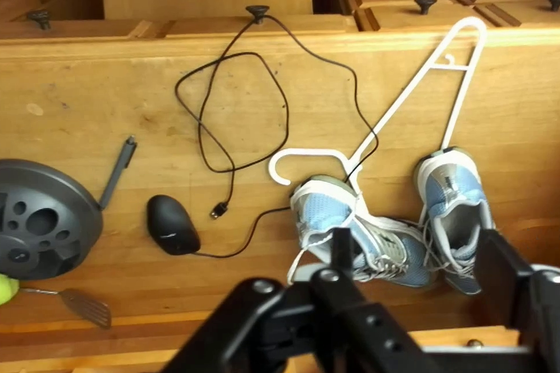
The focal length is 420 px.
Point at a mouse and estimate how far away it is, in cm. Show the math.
Pixel: (172, 225)
Endpoints: (155, 195), (183, 255)
Span in pixels = √((183 - 155)² + (255 - 195)²) = 66 px
Physical span ≈ 10.0 cm
Depth = focal length × physical span / span in pixels = 420 × 10.0 / 66 = 63.6 cm
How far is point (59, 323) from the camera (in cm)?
74.1
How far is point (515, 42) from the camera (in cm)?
50.9
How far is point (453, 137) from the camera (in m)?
0.581
